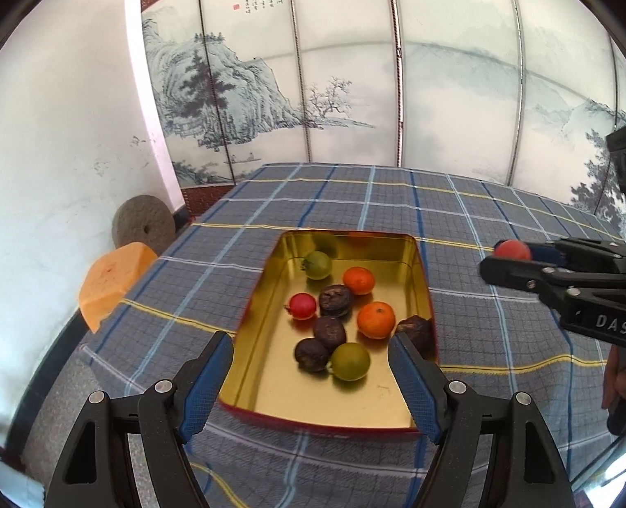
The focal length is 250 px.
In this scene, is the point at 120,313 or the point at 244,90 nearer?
the point at 120,313

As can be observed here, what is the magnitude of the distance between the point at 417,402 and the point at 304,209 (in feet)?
1.417

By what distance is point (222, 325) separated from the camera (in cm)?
27.8

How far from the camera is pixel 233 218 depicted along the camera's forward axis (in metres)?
0.480

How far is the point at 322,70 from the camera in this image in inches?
35.06

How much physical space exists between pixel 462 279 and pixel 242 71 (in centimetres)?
131.3

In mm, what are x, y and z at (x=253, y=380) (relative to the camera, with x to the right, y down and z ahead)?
(-58, 123, 220)

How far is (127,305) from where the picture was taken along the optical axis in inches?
12.35

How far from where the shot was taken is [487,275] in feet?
0.434

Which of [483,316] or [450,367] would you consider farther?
[483,316]

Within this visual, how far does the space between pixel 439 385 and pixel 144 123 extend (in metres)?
1.902

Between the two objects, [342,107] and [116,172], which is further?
[116,172]

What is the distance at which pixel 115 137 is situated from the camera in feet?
3.504

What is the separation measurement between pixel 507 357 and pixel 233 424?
0.293 m

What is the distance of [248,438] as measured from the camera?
17.2 centimetres

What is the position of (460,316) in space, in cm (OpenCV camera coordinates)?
(17.6, 7.1, 25.6)

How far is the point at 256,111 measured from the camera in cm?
113.4
